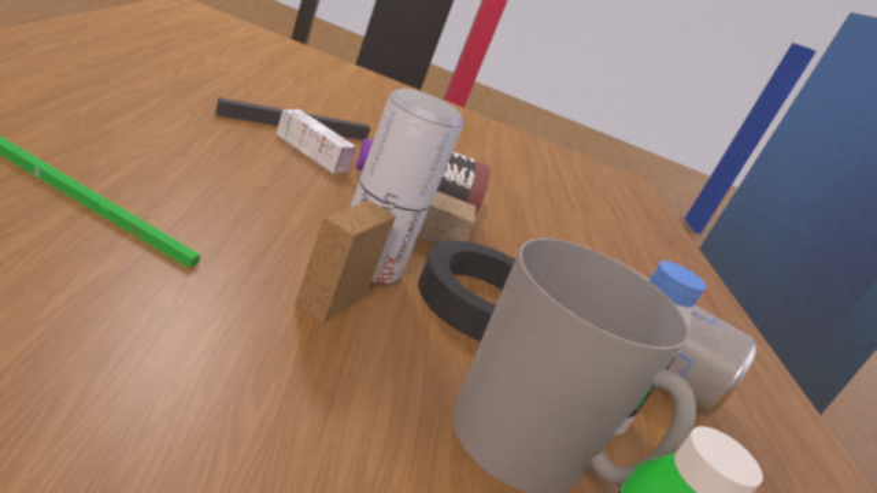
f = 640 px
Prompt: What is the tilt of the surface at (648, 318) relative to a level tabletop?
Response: 87 deg

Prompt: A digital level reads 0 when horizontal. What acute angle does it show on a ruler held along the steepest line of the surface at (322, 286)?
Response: 90 deg

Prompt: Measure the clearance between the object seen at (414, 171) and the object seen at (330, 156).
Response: 13.4 centimetres

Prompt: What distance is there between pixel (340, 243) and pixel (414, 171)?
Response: 7.6 centimetres

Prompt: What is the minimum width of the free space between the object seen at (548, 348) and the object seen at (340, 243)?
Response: 9.1 centimetres

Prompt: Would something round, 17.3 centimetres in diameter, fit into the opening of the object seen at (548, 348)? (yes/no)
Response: No

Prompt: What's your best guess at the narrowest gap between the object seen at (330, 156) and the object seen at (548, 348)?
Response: 28.6 centimetres

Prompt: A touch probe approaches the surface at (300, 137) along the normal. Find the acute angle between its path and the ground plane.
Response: 0 deg

